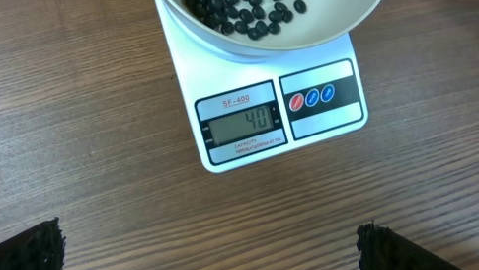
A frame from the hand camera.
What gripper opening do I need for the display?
~1.9 centimetres
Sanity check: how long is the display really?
~5.1 centimetres
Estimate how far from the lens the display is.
~26.4 centimetres
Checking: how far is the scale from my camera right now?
~26.6 centimetres
